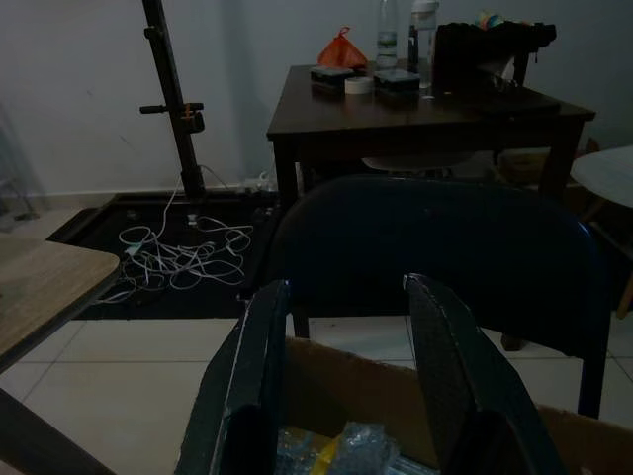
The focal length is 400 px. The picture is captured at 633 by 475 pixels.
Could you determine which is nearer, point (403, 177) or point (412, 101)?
point (403, 177)

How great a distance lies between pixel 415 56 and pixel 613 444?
1.000 meters

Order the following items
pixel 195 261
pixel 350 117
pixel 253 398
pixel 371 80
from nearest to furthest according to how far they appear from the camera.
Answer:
pixel 253 398
pixel 350 117
pixel 371 80
pixel 195 261

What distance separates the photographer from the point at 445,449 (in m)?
0.077

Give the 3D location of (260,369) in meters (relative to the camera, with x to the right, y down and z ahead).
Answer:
(-0.010, 0.024, 0.073)

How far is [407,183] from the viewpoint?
1.740 ft

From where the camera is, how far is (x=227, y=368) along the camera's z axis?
74 mm

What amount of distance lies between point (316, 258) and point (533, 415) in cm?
49.1

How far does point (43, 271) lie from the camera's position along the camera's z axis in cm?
41.3

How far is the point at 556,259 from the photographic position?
18.47 inches

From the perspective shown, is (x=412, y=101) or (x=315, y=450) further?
(x=412, y=101)

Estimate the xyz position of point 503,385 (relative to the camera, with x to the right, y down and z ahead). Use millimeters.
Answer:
(33, 26, 70)

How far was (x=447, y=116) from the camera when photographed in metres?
0.891

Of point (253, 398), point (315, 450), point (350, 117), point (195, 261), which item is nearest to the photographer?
point (253, 398)

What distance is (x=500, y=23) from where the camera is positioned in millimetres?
1271

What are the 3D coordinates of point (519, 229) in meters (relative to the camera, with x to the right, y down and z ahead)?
(0.247, -0.008, 0.485)

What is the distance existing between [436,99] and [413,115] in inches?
5.93

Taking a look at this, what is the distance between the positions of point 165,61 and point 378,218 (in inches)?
54.19

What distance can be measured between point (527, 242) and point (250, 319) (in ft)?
1.568

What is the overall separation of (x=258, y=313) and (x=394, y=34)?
61.98 inches

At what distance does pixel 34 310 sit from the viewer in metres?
0.360

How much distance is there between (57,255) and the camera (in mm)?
438

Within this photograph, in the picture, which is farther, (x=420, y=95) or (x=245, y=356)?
(x=420, y=95)
